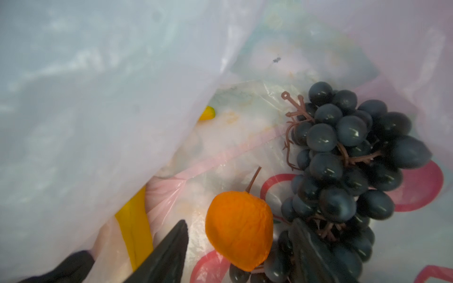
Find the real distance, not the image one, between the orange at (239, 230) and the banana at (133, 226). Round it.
3 inches.
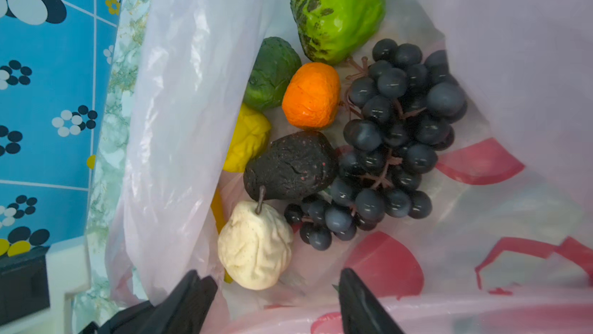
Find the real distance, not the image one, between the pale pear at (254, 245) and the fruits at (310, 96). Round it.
4 inches.
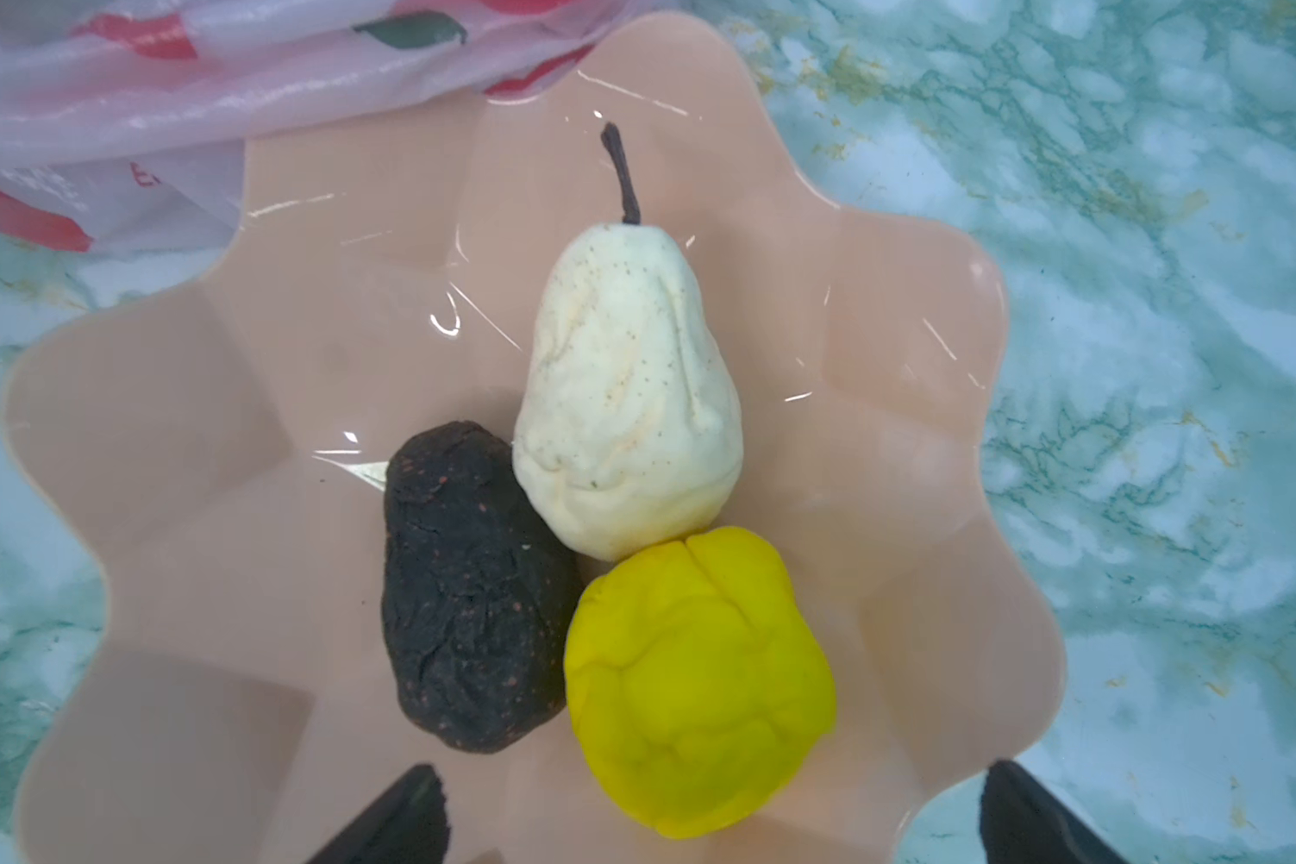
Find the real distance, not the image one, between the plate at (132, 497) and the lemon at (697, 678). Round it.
6 inches.
